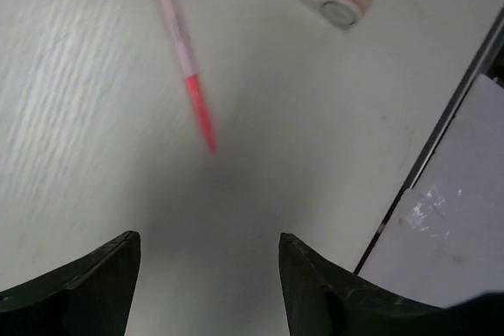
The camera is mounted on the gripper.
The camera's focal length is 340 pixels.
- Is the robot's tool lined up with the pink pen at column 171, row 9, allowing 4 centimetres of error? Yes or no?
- no
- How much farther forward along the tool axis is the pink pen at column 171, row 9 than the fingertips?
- 0.112 metres
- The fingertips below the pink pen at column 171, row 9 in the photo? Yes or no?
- yes
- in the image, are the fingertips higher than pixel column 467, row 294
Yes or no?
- yes
